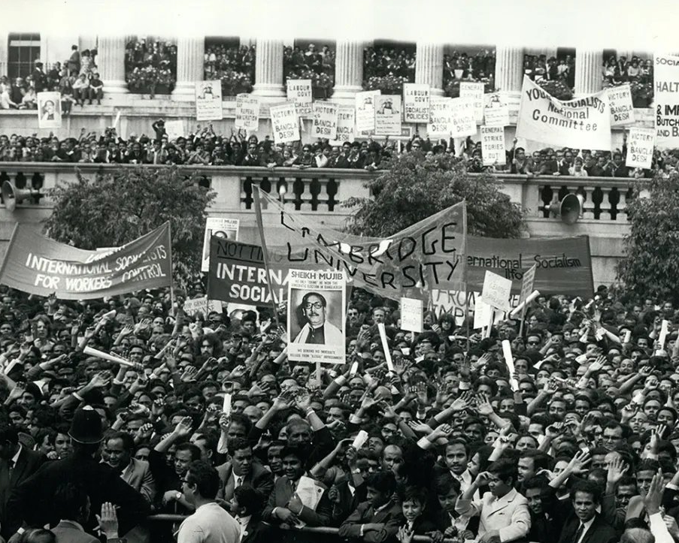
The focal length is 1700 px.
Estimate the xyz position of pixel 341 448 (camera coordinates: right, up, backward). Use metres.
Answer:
(0.01, -1.13, -10.76)

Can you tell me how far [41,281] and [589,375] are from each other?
24.5 feet

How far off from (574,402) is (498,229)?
18.4 meters

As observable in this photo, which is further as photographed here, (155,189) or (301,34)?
(301,34)

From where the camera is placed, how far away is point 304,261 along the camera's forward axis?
1837cm

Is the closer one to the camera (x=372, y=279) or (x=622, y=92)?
(x=372, y=279)

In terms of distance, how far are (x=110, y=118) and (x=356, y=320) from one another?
19.3 metres

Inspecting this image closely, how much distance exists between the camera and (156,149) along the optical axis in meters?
35.1

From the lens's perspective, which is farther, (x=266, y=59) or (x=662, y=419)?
(x=266, y=59)

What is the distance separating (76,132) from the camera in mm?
39346

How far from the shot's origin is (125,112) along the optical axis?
39.9 metres

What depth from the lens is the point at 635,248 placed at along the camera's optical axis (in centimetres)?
3024

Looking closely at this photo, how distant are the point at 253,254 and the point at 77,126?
21666 millimetres

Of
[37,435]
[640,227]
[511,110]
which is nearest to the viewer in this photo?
[37,435]

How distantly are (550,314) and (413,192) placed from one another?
9749 mm

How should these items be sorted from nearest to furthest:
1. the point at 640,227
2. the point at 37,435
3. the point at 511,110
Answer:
the point at 37,435, the point at 640,227, the point at 511,110

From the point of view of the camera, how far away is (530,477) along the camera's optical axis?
10.00m

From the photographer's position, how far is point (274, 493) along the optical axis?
10.3m

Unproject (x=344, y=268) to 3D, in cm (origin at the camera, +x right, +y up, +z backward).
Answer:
(6, 3, -1881)

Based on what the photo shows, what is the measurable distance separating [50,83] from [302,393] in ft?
91.1

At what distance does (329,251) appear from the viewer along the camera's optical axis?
18.5 metres

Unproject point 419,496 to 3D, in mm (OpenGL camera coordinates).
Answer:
(444, -1252, -9438)

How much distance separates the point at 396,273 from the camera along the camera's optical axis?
1869 centimetres
